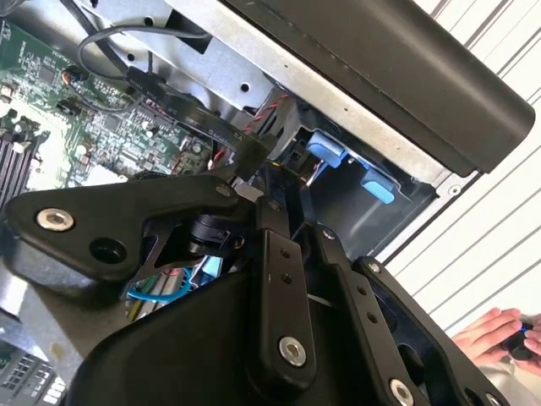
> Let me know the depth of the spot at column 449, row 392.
0.080m or so.
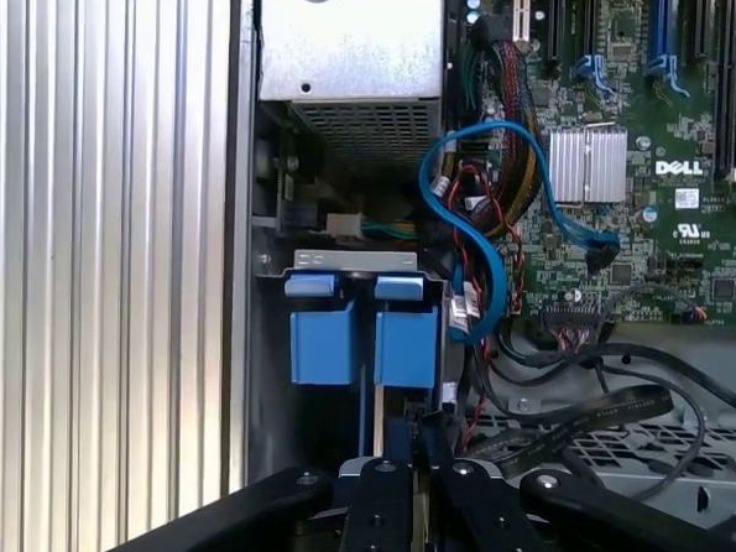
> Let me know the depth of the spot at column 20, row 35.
0.364m or so.
